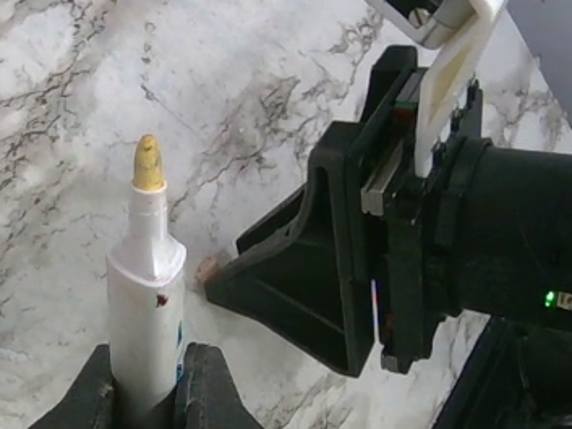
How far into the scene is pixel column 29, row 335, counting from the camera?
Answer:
That's 25.7 centimetres.
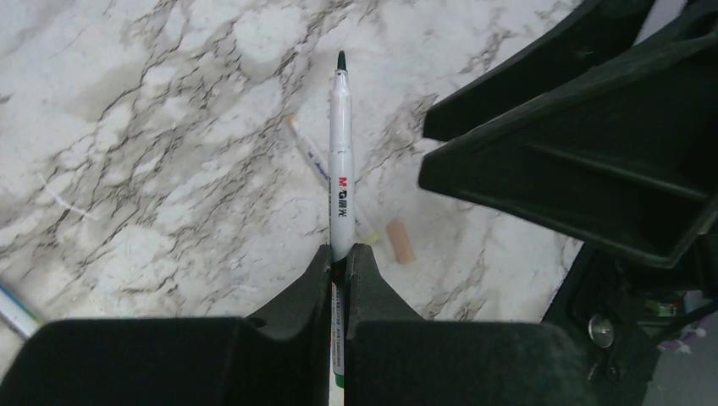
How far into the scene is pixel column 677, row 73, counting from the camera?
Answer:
That's 9.7 centimetres.
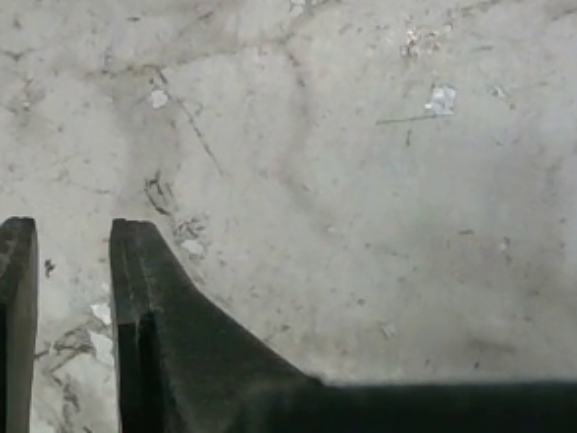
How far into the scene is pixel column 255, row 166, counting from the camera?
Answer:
That's 24.0 centimetres.
